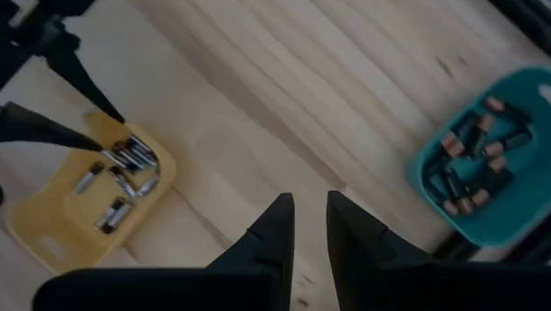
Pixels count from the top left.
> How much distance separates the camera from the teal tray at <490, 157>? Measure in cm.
About 30.5 centimeters.
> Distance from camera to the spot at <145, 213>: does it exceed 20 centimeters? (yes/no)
Yes.
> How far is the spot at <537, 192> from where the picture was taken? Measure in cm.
About 26.7 centimeters.
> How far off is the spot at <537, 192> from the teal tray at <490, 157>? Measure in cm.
About 5.2 centimeters.
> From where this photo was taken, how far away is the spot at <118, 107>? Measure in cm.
About 33.8 centimeters.
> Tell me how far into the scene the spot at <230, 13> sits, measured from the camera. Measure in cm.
About 33.1 centimeters.
